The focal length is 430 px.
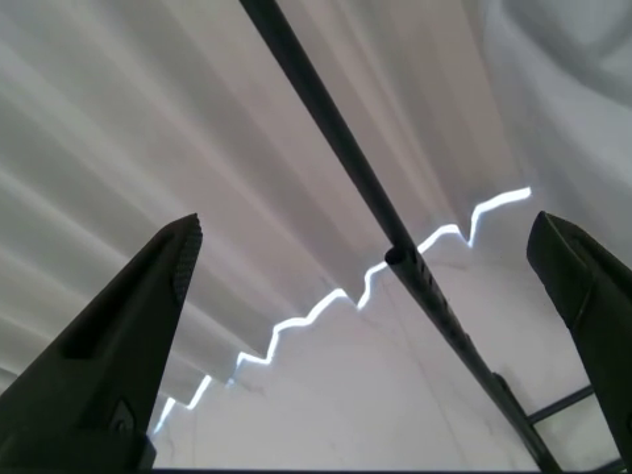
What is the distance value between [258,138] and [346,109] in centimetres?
23.0

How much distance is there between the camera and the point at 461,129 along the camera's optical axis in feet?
3.762

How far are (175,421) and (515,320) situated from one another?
45.48 inches

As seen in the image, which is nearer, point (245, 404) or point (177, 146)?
point (177, 146)

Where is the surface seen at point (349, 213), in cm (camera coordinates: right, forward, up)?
(9.8, 125.3, 6.7)

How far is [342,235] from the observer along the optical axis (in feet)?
4.267

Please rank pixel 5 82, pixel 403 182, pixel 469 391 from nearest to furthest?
pixel 5 82 < pixel 469 391 < pixel 403 182

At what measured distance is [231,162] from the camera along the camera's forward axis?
3.485ft

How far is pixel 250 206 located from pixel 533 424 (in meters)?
0.851

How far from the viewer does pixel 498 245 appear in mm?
1229

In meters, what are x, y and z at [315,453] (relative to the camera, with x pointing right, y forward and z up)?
(-0.002, 1.131, -0.578)

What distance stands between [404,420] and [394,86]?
0.831 metres

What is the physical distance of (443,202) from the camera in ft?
4.106

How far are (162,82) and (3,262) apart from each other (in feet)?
1.976

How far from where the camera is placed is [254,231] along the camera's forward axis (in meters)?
1.208

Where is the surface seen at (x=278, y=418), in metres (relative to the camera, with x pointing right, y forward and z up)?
(-0.112, 1.266, -0.539)

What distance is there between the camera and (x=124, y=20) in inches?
33.25

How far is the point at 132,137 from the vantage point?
98.4 centimetres

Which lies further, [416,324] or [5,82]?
[416,324]

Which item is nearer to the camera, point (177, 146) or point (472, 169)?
point (177, 146)

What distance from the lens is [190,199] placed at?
1.109 meters

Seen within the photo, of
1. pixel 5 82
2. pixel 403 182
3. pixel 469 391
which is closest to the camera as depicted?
pixel 5 82

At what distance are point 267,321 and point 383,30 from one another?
3.113ft
